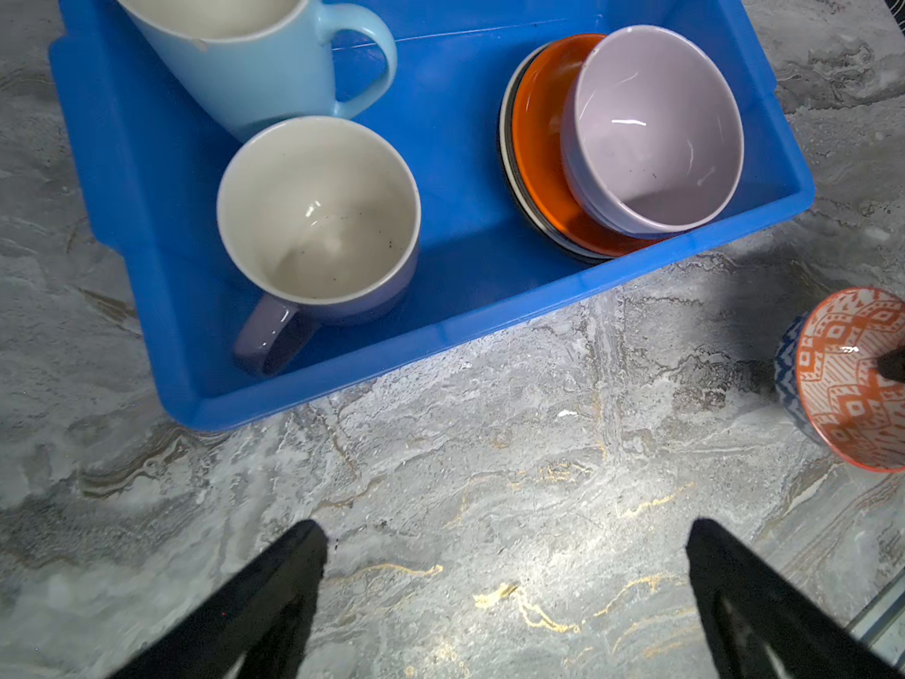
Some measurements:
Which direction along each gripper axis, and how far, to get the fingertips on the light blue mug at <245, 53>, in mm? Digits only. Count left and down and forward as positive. (113, -111, 140)
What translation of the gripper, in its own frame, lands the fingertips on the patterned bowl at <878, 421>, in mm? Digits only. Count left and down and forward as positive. (-285, 106, 165)
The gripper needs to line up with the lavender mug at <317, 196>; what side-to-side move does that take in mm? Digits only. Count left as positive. 111
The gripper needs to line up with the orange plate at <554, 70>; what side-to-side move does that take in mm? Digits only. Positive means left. -35
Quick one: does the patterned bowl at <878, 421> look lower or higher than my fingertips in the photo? higher
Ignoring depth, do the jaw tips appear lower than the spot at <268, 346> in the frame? yes
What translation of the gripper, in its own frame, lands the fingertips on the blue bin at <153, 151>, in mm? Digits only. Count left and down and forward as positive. (159, -75, 128)
